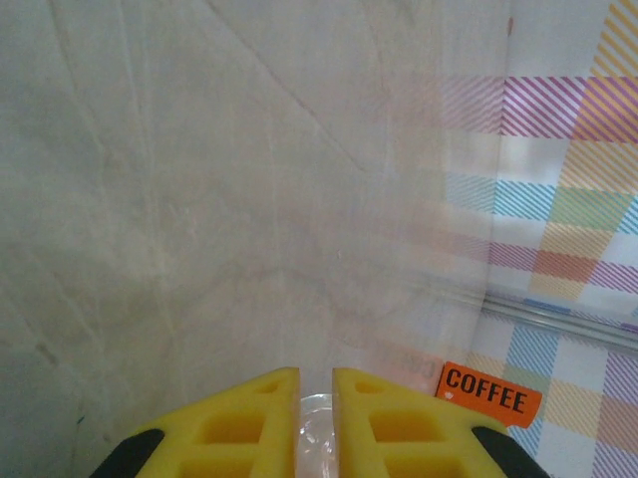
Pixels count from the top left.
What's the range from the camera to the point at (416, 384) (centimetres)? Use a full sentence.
The point at (416, 384) has a depth from the camera of 36.2 cm.
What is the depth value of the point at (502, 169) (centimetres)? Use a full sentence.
In this image, the depth of the point at (502, 169) is roughly 54.7 cm.
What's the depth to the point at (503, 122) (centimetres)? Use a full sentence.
From where the picture was taken, the point at (503, 122) is about 47.8 cm away.
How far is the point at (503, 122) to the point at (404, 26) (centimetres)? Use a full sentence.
distance from the point at (503, 122) to the point at (404, 26) is roughly 38.6 cm
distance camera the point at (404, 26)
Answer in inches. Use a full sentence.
In this image, the depth of the point at (404, 26) is roughly 6.0 in.
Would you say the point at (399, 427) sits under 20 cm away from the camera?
yes
